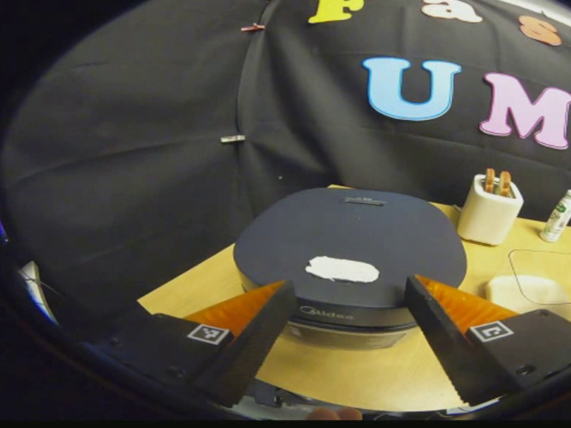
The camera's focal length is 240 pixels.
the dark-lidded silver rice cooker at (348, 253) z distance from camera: 23 cm
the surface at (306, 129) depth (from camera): 87 cm
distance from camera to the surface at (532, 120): 39 cm
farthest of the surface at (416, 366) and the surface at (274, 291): the surface at (416, 366)
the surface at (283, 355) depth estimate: 29 cm
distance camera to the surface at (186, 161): 88 cm
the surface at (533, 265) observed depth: 32 cm
